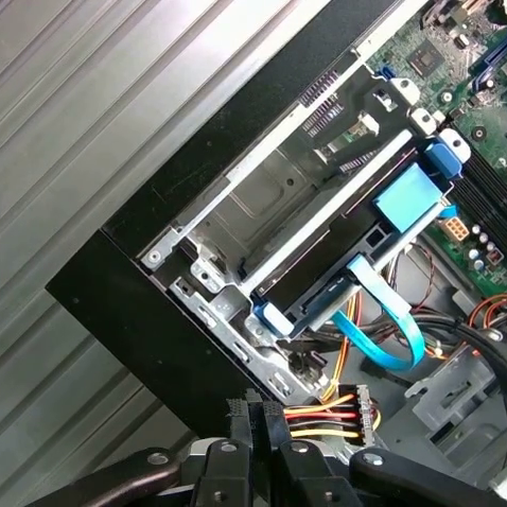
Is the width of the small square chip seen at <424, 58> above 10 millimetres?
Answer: Yes
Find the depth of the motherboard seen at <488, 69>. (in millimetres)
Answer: I'd say 315 millimetres.
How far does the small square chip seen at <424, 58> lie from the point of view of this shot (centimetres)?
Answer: Roughly 32.2 centimetres.
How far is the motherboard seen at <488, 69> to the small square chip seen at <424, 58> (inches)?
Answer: 1.9 inches or so.
